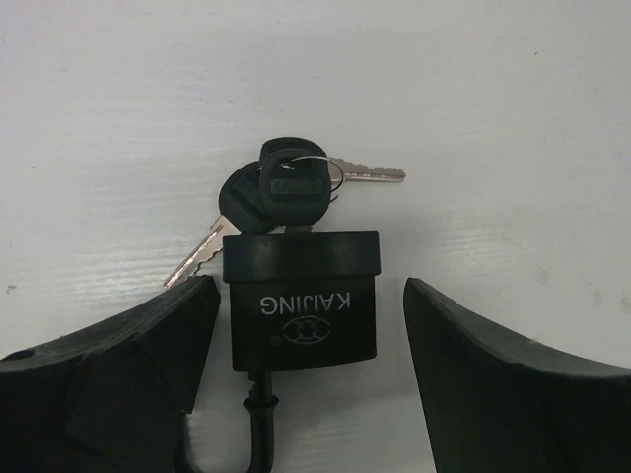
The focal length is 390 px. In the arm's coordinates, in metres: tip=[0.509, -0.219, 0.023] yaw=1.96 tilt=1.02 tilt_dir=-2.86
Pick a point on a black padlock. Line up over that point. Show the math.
Black padlock: at (301, 286)
Where the gripper would land: (307, 282)
Gap right in the image ≈ -0.005 m
Gap up in the image ≈ -0.001 m
Image right, in the arm's axes = (cos(yaw), sin(yaw)) = (cos(1.96), sin(1.96)) = (-0.379, 0.925)
Image up, in the arm's axes = (-sin(yaw), cos(yaw)) = (-0.925, -0.379)
Move = gap right * image right + gap up * image up = -0.005 * (-0.379, 0.925) + (-0.001) * (-0.925, -0.379) = (0.003, -0.004) m
Goal = tip + move = (0.509, -0.219) + (0.003, -0.004) = (0.512, -0.223) m
Distance to move = sqrt(0.003^2 + (-0.004)^2) = 0.005 m
Already lined up (within 0.02 m)? 0.005 < 0.02, so yes
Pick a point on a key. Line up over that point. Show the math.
Key: at (244, 216)
Where the gripper would land: (307, 282)
Gap right in the image ≈ -0.026 m
Gap up in the image ≈ 0.025 m
Image right, in the arm's axes = (cos(yaw), sin(yaw)) = (cos(1.96), sin(1.96)) = (-0.379, 0.925)
Image up, in the arm's axes = (-sin(yaw), cos(yaw)) = (-0.925, -0.379)
Move = gap right * image right + gap up * image up = -0.026 * (-0.379, 0.925) + 0.025 * (-0.925, -0.379) = (-0.013, -0.034) m
Goal = tip + move = (0.509, -0.219) + (-0.013, -0.034) = (0.496, -0.253) m
Distance to move = sqrt((-0.013)^2 + (-0.034)^2) = 0.036 m
Already lined up (within 0.02 m)? 0.036 >= 0.02, so no
